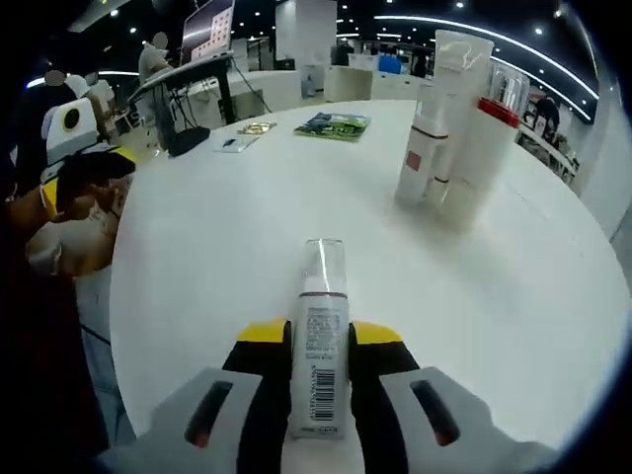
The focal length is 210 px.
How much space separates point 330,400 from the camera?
0.073m

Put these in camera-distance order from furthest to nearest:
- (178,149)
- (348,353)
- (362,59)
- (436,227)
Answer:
(362,59) → (178,149) → (436,227) → (348,353)

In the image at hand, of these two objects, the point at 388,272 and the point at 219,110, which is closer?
the point at 388,272

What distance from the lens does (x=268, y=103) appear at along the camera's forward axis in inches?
64.29

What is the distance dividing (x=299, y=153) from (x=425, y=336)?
277 millimetres

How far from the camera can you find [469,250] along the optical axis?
0.177 m

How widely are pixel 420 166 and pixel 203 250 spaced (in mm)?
210

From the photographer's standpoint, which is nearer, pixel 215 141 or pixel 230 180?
pixel 230 180

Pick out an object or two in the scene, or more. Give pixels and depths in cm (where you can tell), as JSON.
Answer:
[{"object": "red collar", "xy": [497, 110]}, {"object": "white table", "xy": [216, 257], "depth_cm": 16.7}, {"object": "small white bottle", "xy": [322, 306]}]

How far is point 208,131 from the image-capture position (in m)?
0.357

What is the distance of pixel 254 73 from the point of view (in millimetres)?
1738

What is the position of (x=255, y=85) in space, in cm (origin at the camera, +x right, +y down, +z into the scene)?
(-57.3, -129.5, 145.0)

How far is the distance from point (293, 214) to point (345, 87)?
3.584m

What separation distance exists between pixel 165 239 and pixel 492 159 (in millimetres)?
315

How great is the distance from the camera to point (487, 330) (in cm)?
11.8

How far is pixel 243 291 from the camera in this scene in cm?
14.8

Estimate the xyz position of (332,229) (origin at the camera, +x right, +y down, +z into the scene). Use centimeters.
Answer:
(1.1, -0.2, 19.3)

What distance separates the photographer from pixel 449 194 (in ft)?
0.579
